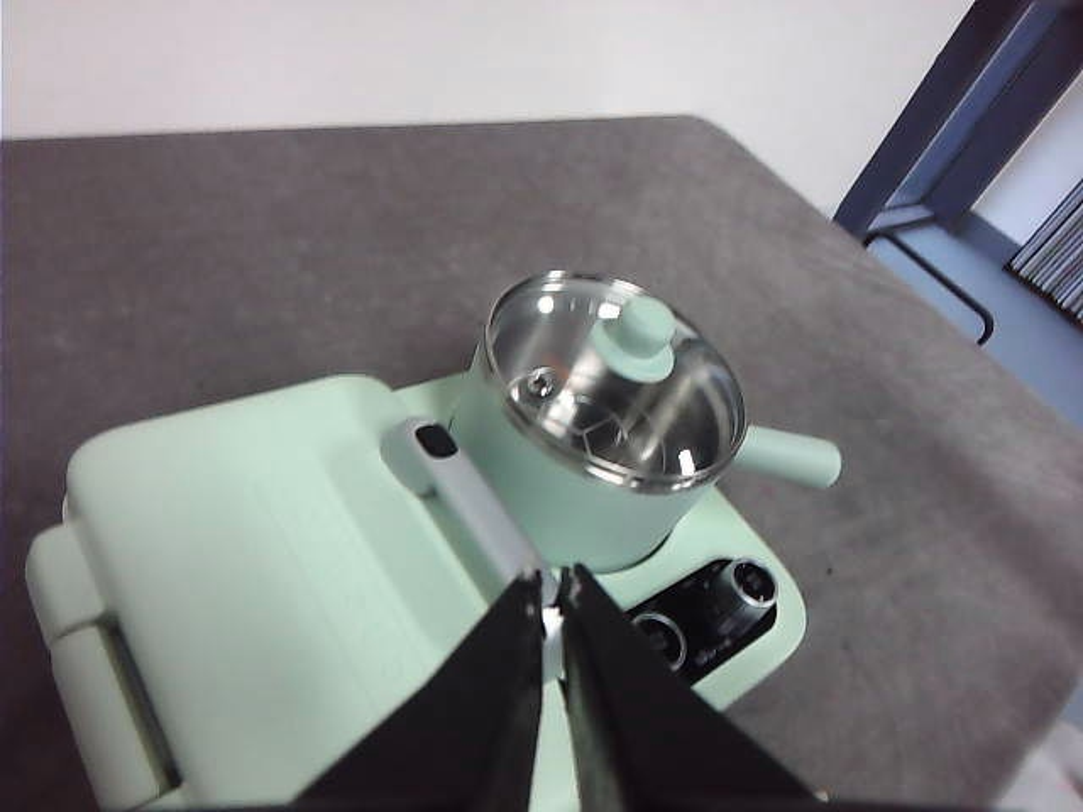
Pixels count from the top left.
**Question:** How wide is the lid knob where the fingers would close on it?
**Answer:** 1.6 inches

**Question:** Give the depth of the lid knob relative to the camera.
**Answer:** 15.7 inches

